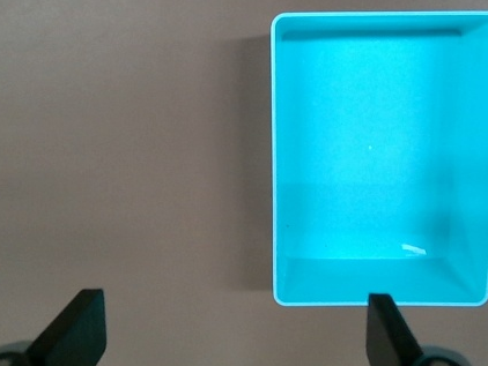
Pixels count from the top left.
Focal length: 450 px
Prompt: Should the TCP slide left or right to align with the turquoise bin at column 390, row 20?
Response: Right.

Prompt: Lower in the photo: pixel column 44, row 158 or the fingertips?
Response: The fingertips are lower in the photo.

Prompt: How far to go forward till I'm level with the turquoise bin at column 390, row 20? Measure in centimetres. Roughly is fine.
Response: Still 31 centimetres.

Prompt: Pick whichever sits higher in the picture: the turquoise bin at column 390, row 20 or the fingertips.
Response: The turquoise bin at column 390, row 20 is higher in the picture.

